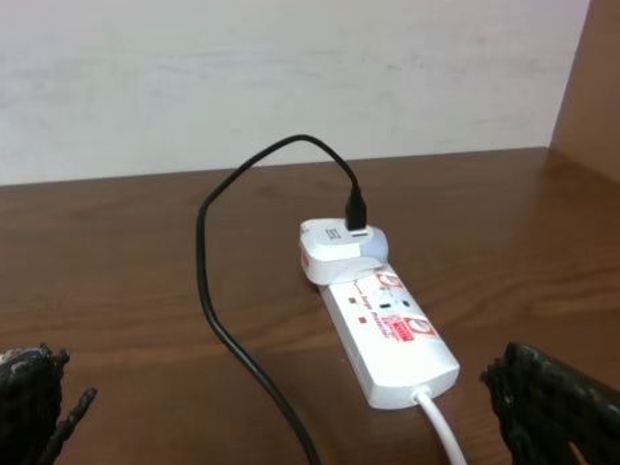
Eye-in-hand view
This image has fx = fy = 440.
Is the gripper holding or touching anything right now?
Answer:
No, the gripper's fingers are open and there is nothing between them.
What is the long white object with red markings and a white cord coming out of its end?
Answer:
It is a power strip.
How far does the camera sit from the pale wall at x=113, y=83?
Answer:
approx. 51.8 cm
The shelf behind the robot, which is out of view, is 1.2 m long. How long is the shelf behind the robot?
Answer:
The shelf behind the robot is 1.2 m long.
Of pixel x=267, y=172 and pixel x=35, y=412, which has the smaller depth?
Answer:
pixel x=35, y=412
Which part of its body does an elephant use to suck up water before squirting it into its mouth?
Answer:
An elephant uses its trunk to suck up water.
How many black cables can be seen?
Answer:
Just one.
